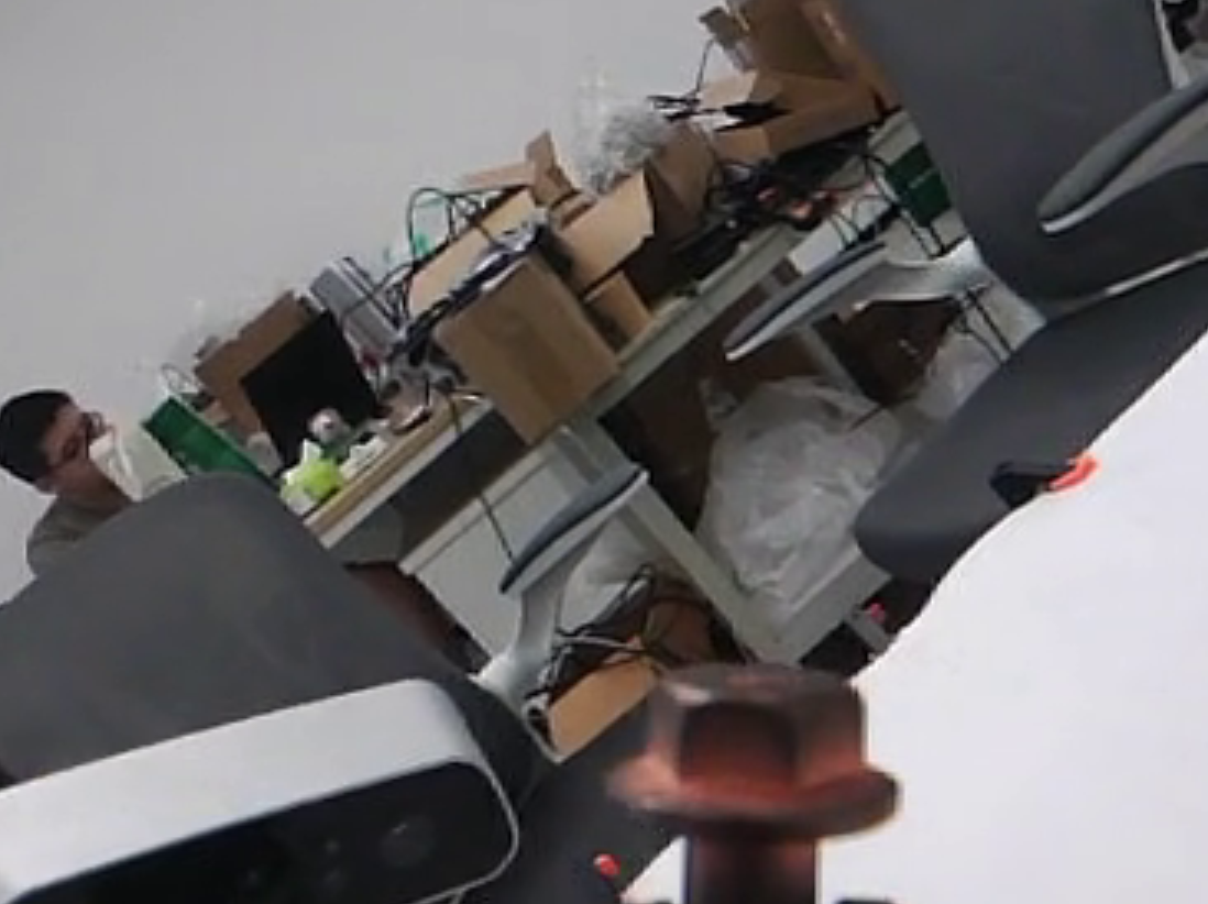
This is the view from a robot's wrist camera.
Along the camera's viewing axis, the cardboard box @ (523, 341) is 2.41 meters out.
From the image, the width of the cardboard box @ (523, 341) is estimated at 0.19 meters.
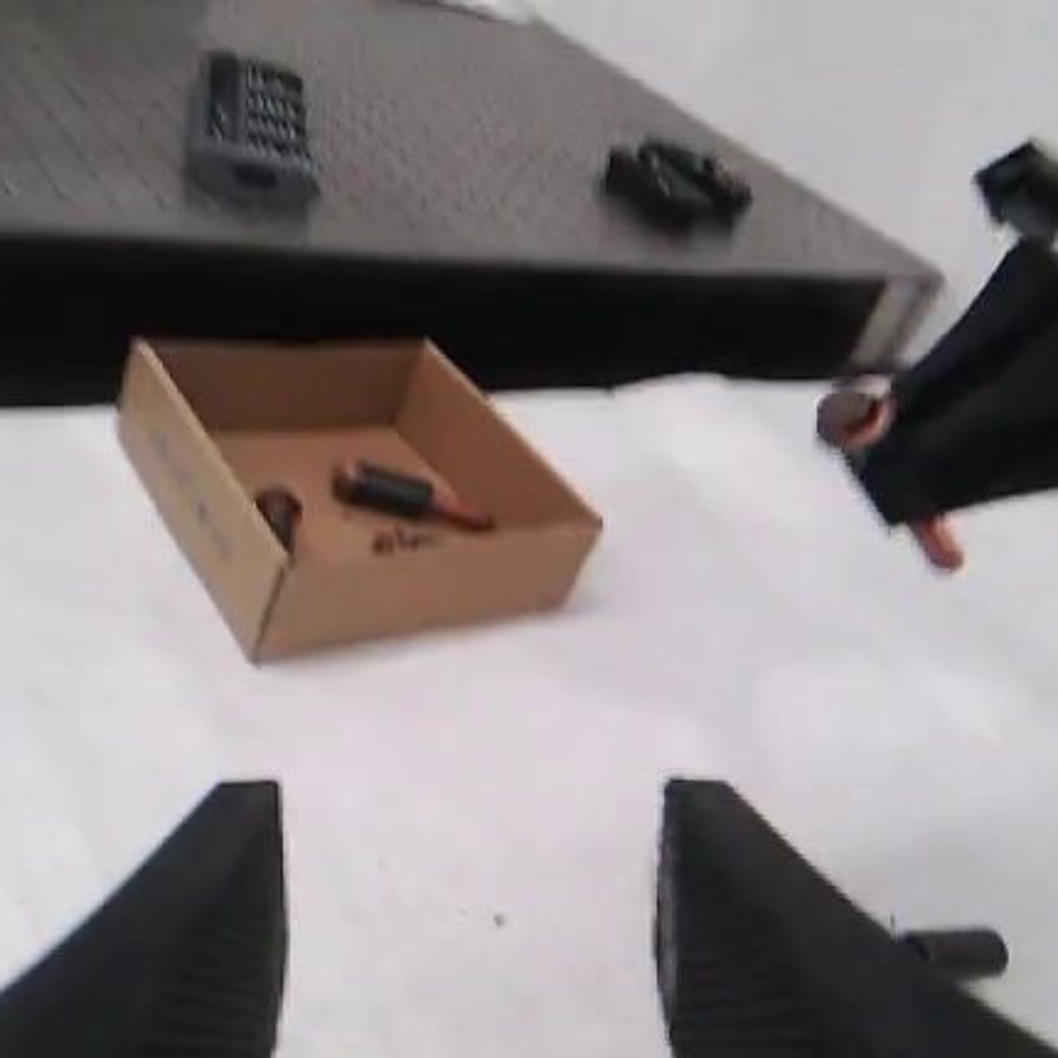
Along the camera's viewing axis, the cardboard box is 0.55 meters out.
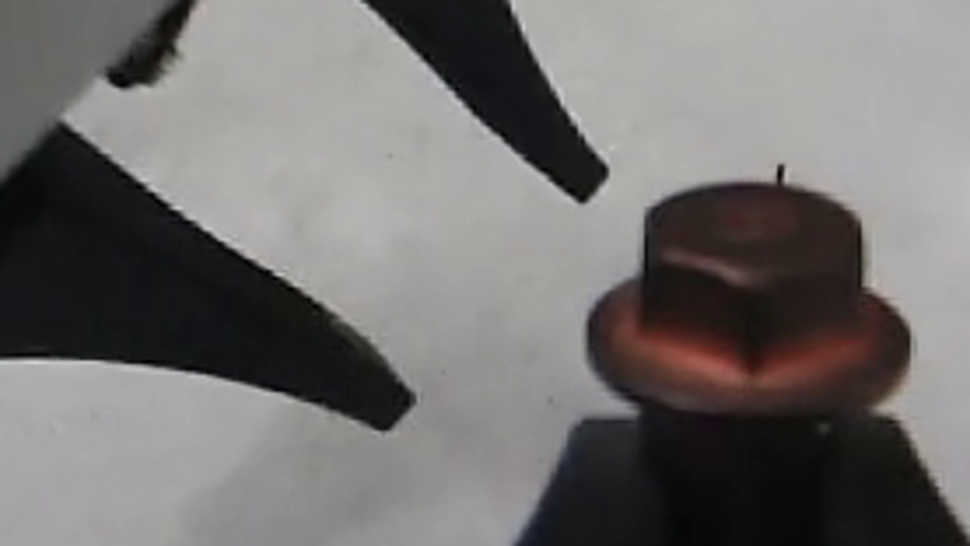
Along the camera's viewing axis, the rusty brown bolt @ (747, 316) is 0.10 meters out.
